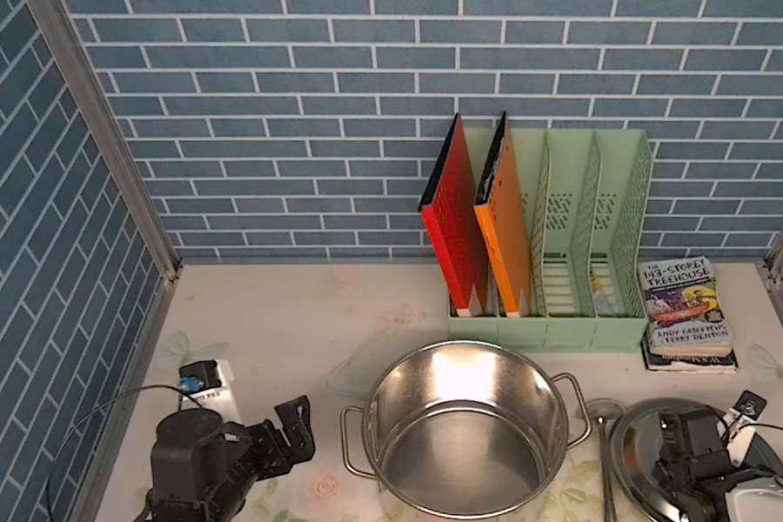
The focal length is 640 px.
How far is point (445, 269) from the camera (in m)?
0.97
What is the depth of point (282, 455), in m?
0.68
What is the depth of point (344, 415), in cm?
82.0
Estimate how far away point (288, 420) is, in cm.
69.3
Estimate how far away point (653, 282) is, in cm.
115.4
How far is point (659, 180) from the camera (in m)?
1.11
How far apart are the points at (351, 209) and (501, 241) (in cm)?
37.4
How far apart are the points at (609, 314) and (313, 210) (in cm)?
56.8
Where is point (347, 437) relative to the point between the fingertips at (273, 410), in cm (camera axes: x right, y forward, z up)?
8.7, 1.9, -3.6
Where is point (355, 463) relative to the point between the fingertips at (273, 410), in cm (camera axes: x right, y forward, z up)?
9.9, 0.1, -6.5
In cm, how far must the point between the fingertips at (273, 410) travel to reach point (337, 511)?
21.9
